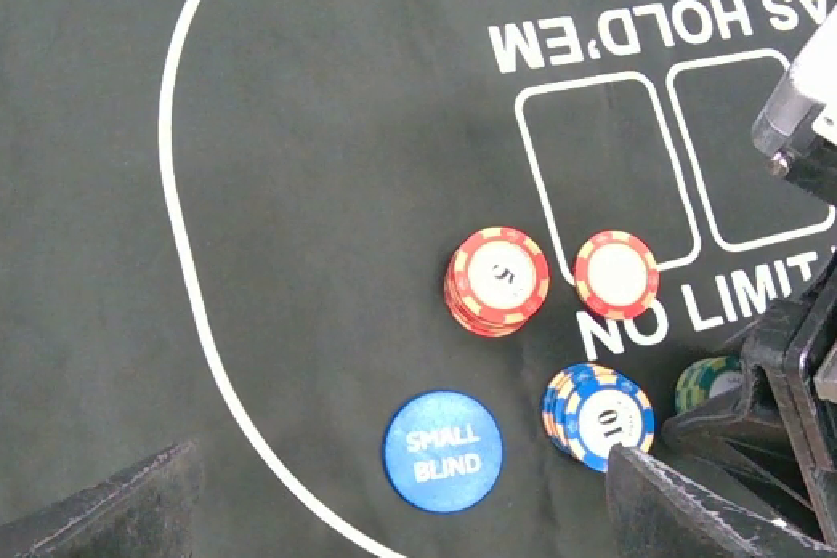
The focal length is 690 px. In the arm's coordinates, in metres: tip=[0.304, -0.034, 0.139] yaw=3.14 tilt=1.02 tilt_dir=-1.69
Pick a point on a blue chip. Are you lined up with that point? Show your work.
Blue chip: pixel (441, 444)
Spot straight below the gripper: (356, 461)
Offset right in the image ≈ 0.033 m
Offset up in the image ≈ 0.006 m
Image right, in the arm's axes = (cos(yaw), sin(yaw)) = (cos(3.14), sin(3.14)) = (-1.000, 0.002)
Image up, in the arm's axes = (-sin(yaw), cos(yaw)) = (-0.002, -1.000)
Move = offset right × image right + offset up × image up = 0.033 × (-1.000, 0.002) + 0.006 × (-0.002, -1.000) = (-0.033, -0.006) m
Goal = tip + move = (0.304, -0.034) + (-0.033, -0.006) = (0.271, -0.040) m
Distance to move = √((-0.033)² + (-0.006)²) = 0.034 m
Lined up (within 0.02 m)? 0.034 ≥ 0.02, so no
